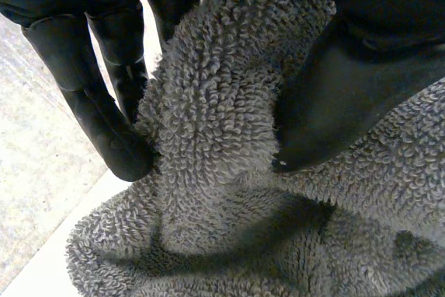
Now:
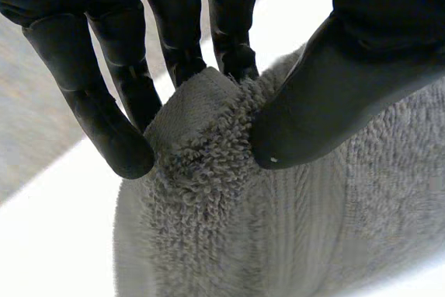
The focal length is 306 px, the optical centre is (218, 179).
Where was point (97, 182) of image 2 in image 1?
out of view
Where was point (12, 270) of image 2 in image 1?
out of view
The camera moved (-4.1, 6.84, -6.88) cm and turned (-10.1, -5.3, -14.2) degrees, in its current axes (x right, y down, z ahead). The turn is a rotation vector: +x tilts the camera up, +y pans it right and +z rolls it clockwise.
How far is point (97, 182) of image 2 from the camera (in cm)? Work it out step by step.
In image 1: out of view, so can't triangulate
Estimated depth ≈ 49.5 cm
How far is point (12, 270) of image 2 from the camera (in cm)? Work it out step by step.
In image 1: out of view, so can't triangulate
Estimated depth ≈ 42.9 cm
